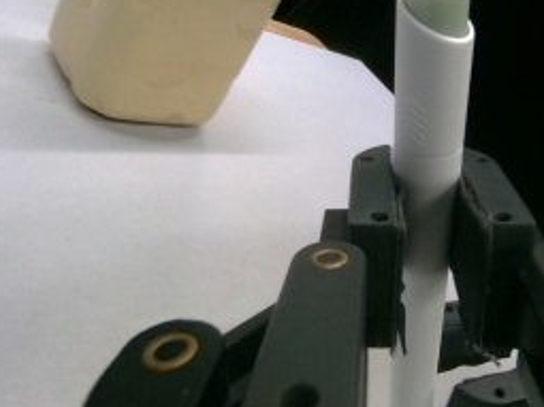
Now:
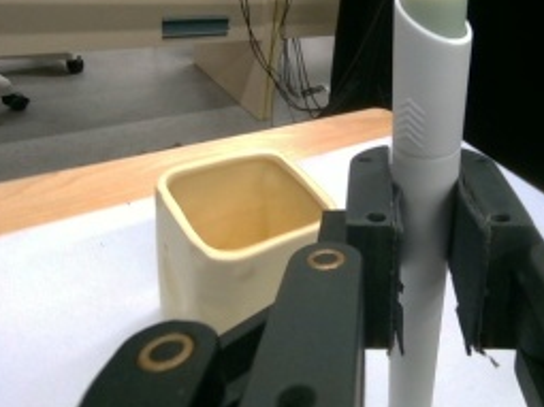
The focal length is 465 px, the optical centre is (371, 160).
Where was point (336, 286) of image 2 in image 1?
on the gripper
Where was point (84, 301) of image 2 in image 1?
out of view
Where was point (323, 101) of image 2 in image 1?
hidden
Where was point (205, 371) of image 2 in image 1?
on the gripper
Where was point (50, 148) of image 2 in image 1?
out of view
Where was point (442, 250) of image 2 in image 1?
on the gripper
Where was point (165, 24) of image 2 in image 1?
out of view
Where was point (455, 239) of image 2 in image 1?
on the gripper
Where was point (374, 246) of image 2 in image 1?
on the gripper
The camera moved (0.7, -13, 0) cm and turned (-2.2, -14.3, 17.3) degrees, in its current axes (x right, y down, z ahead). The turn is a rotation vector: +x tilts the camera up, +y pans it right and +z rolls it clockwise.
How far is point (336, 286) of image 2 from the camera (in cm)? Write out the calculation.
Same point in image 1: it moves with the camera, so can't triangulate
Depth: about 6.3 cm
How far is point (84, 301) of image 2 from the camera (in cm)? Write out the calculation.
Same point in image 1: out of view, so can't triangulate
Depth: about 29.9 cm
